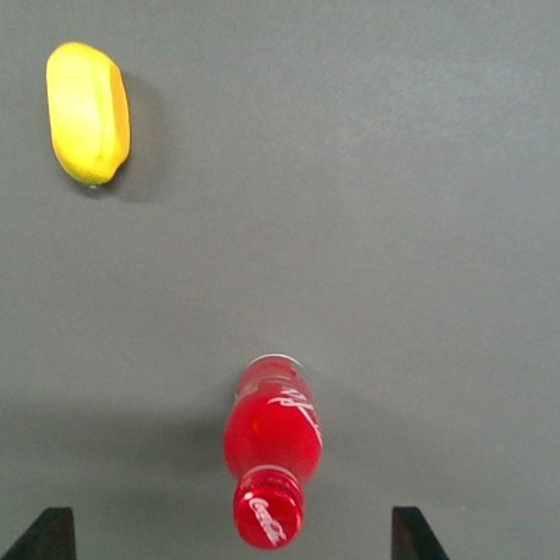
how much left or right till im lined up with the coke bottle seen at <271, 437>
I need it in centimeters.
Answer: Right: 1.4 cm
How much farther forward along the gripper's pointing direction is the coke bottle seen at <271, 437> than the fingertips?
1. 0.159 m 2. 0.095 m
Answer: 2
